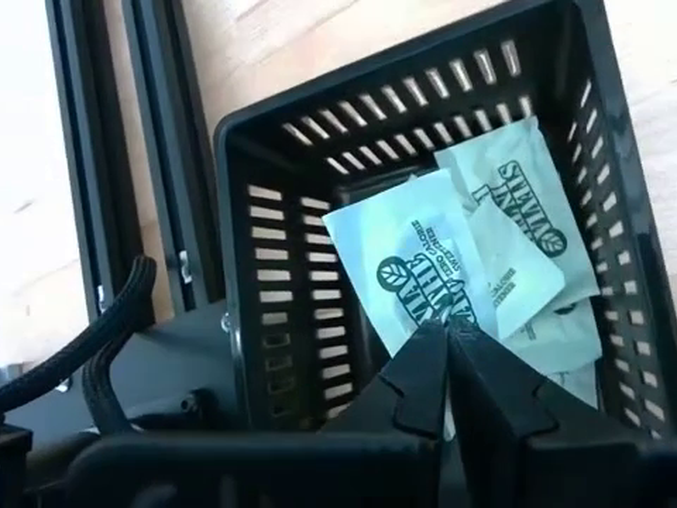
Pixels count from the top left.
### Pixel 360,318 to pixel 268,318, how far?
[A] 87 mm
[B] 42 mm
[C] 368 mm
[D] 179 mm
B

### How far from the camera would you say pixel 277,232 is?
[A] 167 mm
[B] 304 mm
A

### Please report the distance between the lens and pixel 360,318.
[A] 179 mm
[B] 289 mm
A

### Taking 100 mm as the threshold, is pixel 268,318 beyond it from the camera?
[A] No
[B] Yes
B

